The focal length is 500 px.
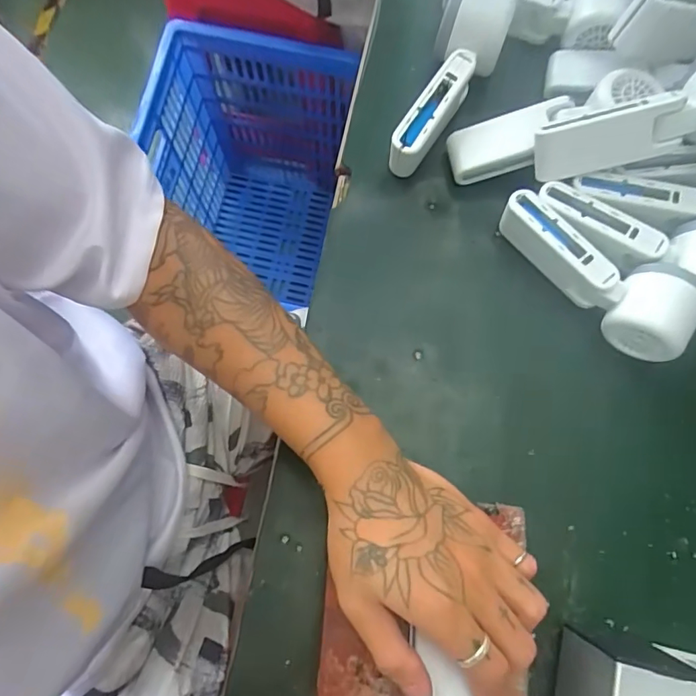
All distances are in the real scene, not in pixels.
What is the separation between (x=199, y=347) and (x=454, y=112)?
0.923 ft

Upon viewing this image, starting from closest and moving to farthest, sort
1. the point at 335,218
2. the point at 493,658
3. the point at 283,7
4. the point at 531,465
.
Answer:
the point at 493,658 → the point at 531,465 → the point at 335,218 → the point at 283,7

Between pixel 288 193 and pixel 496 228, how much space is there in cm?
89.2

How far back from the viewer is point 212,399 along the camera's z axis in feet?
1.755

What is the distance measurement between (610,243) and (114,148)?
34.8cm

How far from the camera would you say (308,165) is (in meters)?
1.158

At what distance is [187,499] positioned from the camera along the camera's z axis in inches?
19.37

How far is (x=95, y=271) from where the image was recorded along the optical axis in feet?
1.011

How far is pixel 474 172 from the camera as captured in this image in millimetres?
420

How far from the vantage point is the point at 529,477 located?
373 mm

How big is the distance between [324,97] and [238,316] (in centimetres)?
77.3

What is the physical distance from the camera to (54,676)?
1.065 feet

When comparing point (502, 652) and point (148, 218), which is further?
point (148, 218)

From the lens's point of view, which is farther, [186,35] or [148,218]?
[186,35]

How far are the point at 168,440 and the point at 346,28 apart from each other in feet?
2.381

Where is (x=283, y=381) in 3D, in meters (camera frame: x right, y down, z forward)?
(-0.040, 0.021, 0.312)

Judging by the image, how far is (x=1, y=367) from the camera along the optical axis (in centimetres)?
25.6

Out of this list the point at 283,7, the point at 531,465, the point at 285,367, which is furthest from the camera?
the point at 283,7

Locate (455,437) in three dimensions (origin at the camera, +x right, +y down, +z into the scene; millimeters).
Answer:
(82, 69, 379)

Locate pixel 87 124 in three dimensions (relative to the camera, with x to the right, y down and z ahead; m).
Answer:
(-0.149, -0.126, 0.297)

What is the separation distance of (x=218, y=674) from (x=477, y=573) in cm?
34.7

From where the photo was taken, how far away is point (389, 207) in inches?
16.75

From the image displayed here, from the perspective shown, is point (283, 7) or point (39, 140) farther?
point (283, 7)
